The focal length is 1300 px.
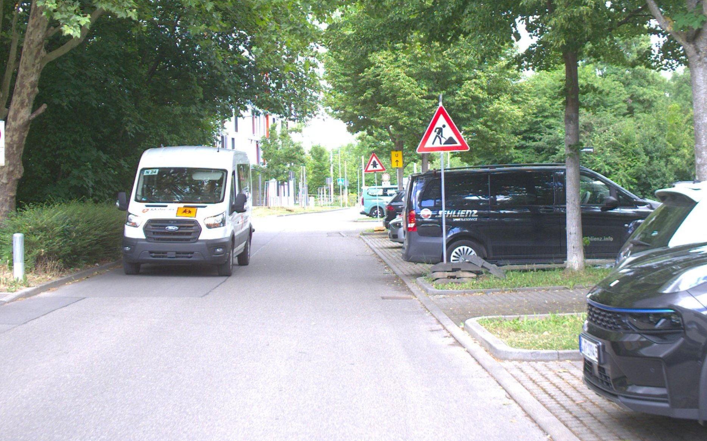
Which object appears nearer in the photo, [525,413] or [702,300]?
[702,300]

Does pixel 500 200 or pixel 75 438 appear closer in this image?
pixel 75 438

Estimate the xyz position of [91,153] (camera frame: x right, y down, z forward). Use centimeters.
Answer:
(-646, -165, 3206)

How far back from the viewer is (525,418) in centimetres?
894

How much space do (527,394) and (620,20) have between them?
10443 mm

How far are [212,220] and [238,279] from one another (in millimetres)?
1354

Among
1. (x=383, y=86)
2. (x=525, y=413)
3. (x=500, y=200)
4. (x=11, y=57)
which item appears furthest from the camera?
(x=383, y=86)

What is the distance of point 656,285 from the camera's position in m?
7.31

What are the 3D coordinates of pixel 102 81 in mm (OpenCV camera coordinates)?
(-6011, -3318, 31130)

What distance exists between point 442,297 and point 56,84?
16436mm

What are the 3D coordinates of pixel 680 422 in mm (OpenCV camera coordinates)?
(1747, 1071, 6950)

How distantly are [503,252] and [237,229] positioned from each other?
198 inches

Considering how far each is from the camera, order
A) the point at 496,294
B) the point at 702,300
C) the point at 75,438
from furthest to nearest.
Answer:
the point at 496,294
the point at 75,438
the point at 702,300

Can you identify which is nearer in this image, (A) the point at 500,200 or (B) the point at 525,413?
(B) the point at 525,413

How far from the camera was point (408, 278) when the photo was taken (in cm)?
2300

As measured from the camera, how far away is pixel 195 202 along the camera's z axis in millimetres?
24121

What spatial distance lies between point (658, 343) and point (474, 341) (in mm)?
6017

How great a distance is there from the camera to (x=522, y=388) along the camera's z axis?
32.6 ft

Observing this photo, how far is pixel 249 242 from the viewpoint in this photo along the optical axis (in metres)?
25.3

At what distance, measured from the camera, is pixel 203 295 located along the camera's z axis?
63.7 ft

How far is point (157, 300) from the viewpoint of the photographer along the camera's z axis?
18.7m

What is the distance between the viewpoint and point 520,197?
73.4ft

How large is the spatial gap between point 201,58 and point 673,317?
28809mm
